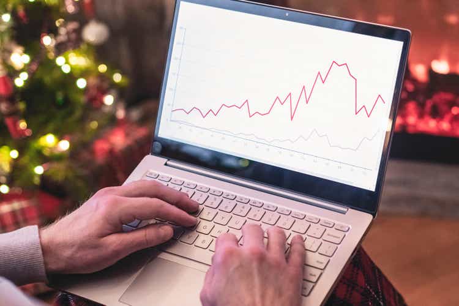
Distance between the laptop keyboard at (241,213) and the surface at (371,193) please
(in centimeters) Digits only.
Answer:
16.1
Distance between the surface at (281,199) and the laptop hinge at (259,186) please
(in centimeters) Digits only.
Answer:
3.7
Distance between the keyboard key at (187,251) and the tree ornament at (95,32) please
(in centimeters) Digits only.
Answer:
82.1
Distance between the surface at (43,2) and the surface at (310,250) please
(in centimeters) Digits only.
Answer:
84.7
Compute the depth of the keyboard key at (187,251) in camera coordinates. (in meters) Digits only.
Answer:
0.948
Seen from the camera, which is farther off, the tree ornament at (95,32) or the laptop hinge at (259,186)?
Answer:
tree ornament
